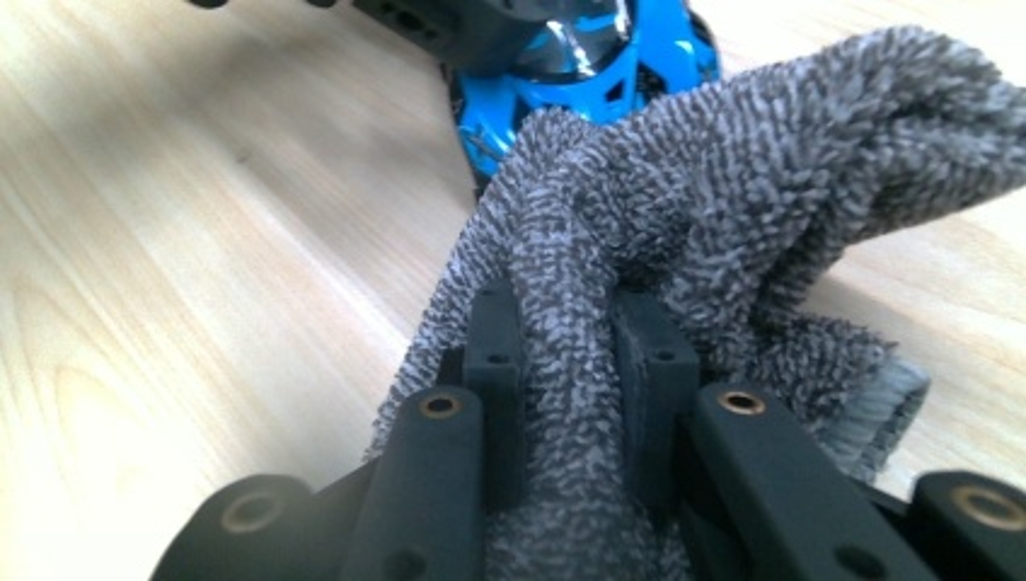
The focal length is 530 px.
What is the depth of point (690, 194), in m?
0.08
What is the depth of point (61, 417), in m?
0.14
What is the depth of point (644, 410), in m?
0.07
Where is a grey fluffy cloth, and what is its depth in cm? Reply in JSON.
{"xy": [702, 199], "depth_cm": 8.0}
